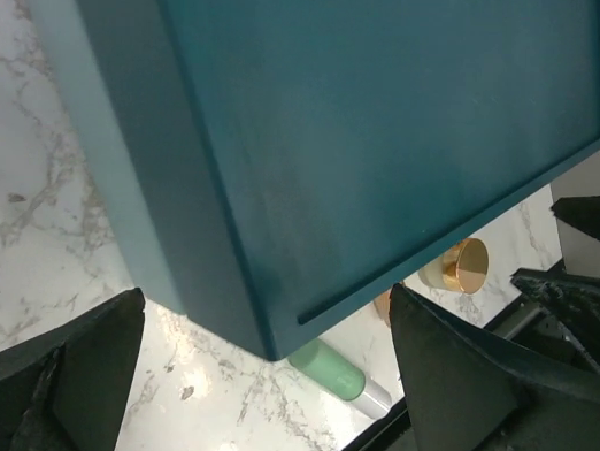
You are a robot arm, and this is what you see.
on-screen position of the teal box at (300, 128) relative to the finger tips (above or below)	above
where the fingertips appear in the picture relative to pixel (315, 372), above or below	above
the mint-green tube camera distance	356 mm
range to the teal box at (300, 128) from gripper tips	62 mm
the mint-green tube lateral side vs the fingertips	right
